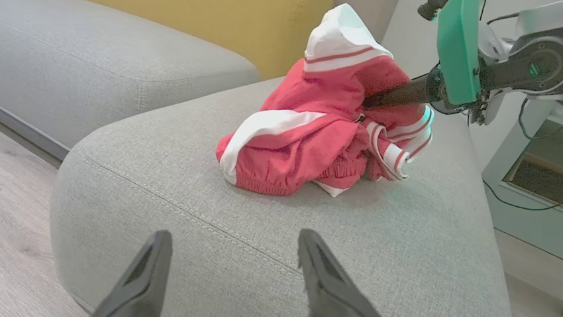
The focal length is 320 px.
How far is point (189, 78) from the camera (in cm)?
72.4
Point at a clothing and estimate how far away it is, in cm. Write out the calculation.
Location: (311, 138)
Edges: (280, 195), (393, 58)
Span in the image = √((393 - 280)² + (195 - 58)²) = 178 px
True span ≈ 17.2 cm
Distance from the camera = focal length · true span / span in the image = 320 · 17.2 / 178 = 30.9 cm
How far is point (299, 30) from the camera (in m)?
1.016
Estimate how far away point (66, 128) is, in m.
0.756
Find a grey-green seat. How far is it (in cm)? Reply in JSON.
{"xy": [232, 197], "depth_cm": 33.7}
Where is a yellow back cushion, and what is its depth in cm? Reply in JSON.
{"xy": [219, 12], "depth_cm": 107.1}
